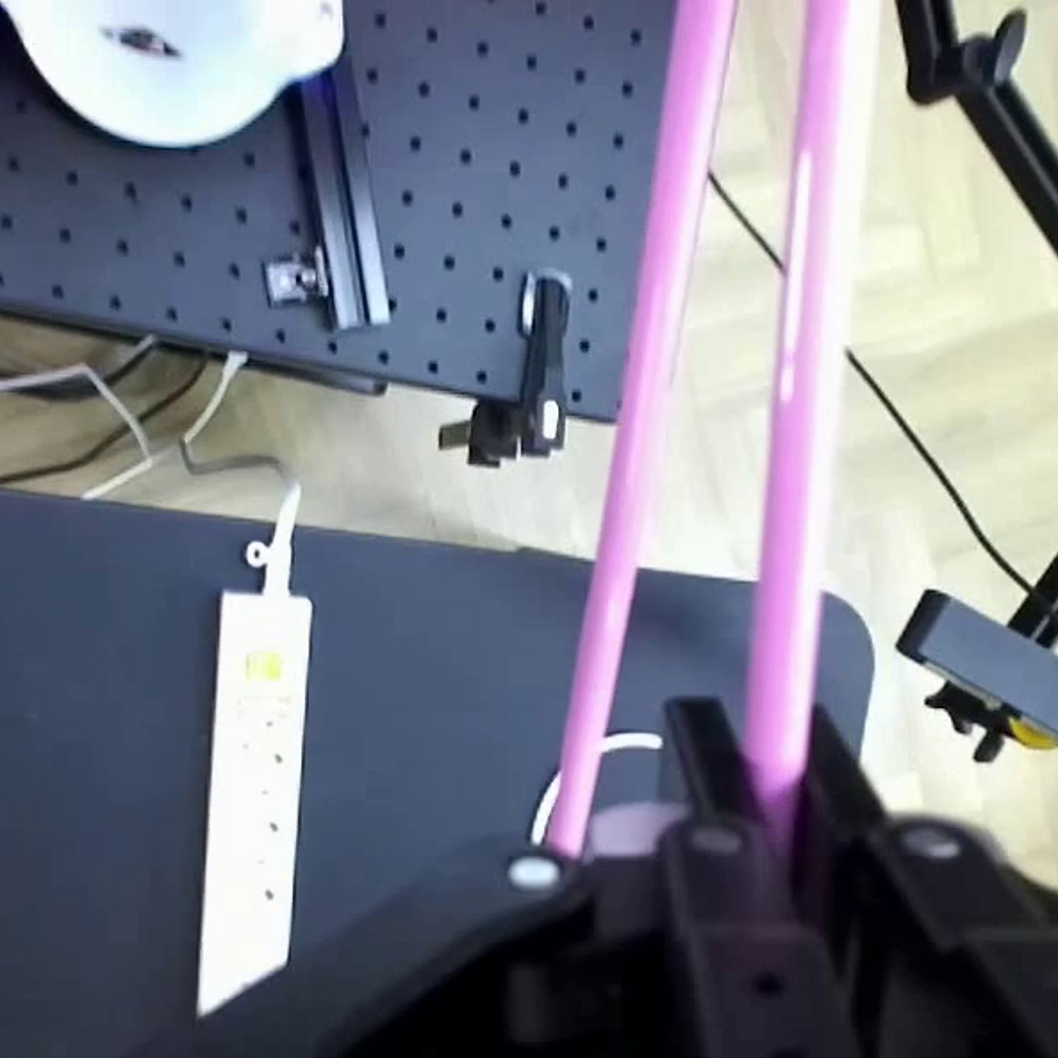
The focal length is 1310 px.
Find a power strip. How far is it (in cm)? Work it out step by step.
Location: (266, 618)
Endpoints: (208, 801), (299, 806)
Span in pixels = √((299 − 208)² + (806 − 801)²) = 91 px
Physical span ≈ 5.4 cm
Distance = focal length × physical span ÷ span in pixels = 1310 × 5.4 ÷ 91 = 77.7 cm
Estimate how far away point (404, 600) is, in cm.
81.8
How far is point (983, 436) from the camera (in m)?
1.77
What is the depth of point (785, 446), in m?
0.15
